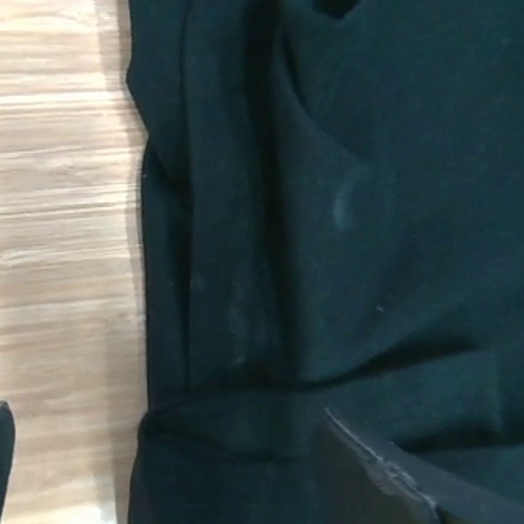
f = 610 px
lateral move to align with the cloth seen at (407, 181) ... 3.1 inches right
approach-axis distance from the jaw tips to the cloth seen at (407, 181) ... 3.4 inches
